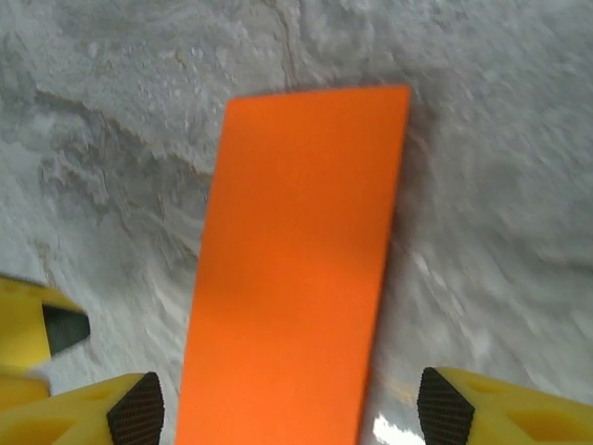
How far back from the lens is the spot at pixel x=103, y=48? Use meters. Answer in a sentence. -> The distance from the camera to the spot at pixel x=103, y=48 is 0.262 meters.
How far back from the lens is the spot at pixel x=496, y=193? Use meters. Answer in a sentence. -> The distance from the camera to the spot at pixel x=496, y=193 is 0.127 meters.
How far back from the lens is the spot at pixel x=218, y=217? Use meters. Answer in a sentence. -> The distance from the camera to the spot at pixel x=218, y=217 is 0.187 meters.
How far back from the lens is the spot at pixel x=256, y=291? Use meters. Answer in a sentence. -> The distance from the camera to the spot at pixel x=256, y=291 is 0.172 meters.
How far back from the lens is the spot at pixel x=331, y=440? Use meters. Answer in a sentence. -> The distance from the camera to the spot at pixel x=331, y=440 is 0.149 meters.
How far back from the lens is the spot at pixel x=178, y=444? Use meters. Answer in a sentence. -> The distance from the camera to the spot at pixel x=178, y=444 is 0.199 meters.
